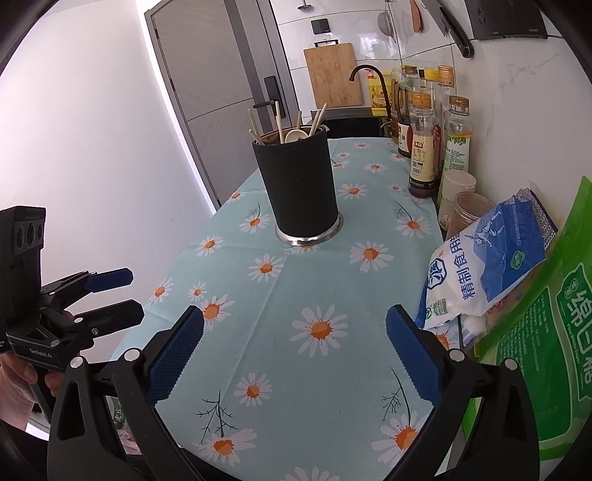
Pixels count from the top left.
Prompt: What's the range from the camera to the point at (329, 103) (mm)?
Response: 1031 millimetres

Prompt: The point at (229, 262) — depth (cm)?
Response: 36.8 centimetres

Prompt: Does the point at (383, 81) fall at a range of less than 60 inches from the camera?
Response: Yep

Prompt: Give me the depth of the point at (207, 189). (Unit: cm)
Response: 176.9 centimetres

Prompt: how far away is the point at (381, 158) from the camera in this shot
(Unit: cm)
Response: 55.1 centimetres

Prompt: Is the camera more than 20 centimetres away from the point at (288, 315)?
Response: Yep

